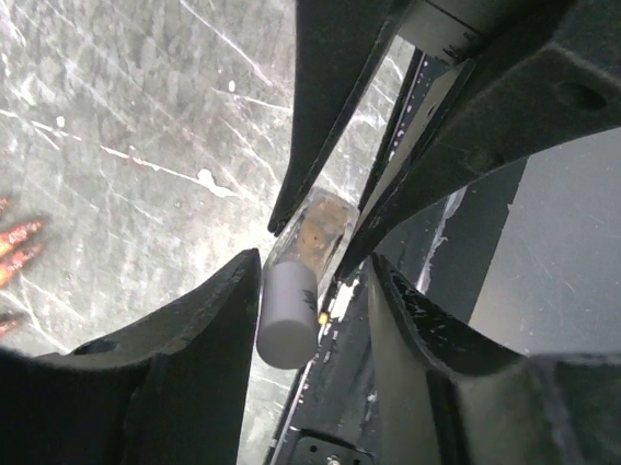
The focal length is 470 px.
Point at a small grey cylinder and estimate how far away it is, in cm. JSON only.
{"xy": [286, 338], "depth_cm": 12.4}
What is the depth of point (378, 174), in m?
0.407
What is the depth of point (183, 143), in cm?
39.2
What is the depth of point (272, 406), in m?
0.412
